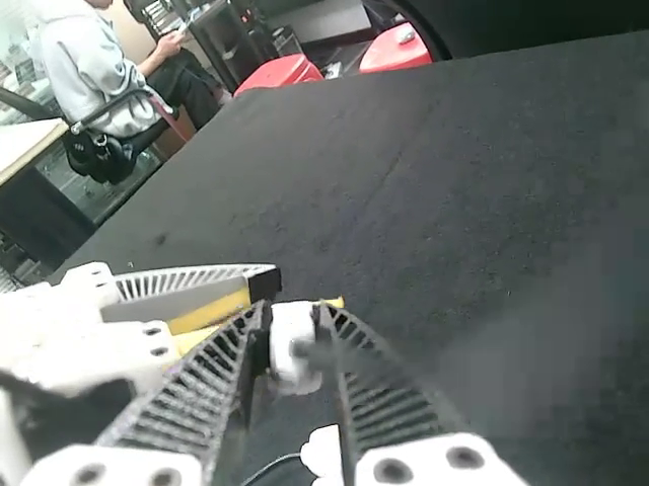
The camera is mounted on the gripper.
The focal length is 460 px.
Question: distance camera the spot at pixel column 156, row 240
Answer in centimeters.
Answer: Roughly 52.6 cm.

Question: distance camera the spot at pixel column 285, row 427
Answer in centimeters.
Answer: Roughly 28.2 cm.

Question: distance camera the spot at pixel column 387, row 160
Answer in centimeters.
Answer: Roughly 41.2 cm.

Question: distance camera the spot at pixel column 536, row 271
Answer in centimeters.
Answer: Roughly 27.1 cm.

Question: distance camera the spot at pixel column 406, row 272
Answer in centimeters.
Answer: Roughly 31.8 cm.

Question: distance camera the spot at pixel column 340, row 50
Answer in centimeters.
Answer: Roughly 234.8 cm.

